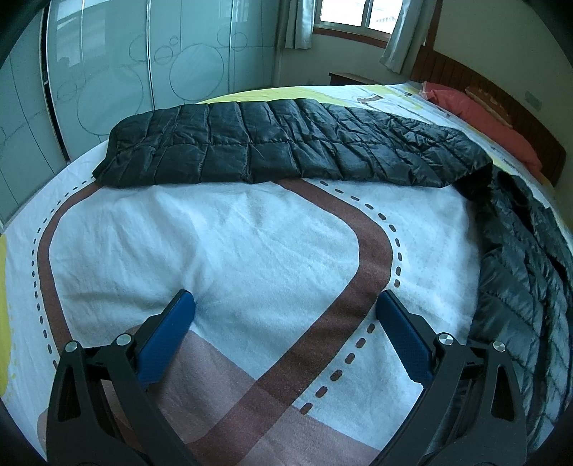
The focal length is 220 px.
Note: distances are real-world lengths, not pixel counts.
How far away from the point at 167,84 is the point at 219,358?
1727 mm

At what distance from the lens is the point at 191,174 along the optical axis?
0.470ft

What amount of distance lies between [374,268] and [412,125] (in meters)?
0.241

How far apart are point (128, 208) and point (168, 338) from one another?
0.103 m

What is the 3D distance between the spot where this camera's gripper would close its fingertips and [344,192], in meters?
0.079

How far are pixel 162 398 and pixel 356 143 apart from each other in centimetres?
23.2

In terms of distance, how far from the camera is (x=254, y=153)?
161 mm

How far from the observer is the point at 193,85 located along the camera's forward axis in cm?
130.6

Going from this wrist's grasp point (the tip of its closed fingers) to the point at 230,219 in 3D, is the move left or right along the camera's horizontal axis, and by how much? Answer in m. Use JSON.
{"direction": "left", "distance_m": 0.033}

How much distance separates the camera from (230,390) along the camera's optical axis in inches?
2.78

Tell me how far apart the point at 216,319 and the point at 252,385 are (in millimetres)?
34

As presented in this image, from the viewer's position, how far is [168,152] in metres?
0.151

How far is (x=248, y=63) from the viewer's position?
1.542 meters

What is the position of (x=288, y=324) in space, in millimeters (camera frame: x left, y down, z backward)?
(-1, 43, -93)

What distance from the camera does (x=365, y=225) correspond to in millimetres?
135

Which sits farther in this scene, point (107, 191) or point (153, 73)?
point (153, 73)

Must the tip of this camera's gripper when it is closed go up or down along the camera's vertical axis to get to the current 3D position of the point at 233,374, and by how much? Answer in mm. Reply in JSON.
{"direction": "down", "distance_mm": 26}

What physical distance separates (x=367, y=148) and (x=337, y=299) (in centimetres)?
14.3

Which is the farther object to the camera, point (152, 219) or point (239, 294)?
point (152, 219)

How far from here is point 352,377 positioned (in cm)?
7.8

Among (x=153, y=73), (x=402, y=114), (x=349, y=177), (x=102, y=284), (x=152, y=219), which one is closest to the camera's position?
(x=102, y=284)

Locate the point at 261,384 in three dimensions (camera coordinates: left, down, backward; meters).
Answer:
(0.010, 0.064, -0.075)

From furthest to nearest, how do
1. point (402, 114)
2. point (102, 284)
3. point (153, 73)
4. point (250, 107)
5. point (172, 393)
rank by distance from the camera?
point (153, 73) > point (402, 114) > point (250, 107) > point (102, 284) > point (172, 393)

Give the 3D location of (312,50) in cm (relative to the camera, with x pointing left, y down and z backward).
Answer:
(-24.4, -166.3, -149.3)

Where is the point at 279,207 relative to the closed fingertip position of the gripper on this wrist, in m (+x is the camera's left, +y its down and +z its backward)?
(0.004, -0.050, -0.007)

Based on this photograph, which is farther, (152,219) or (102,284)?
(152,219)

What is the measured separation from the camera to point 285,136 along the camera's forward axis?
182 millimetres
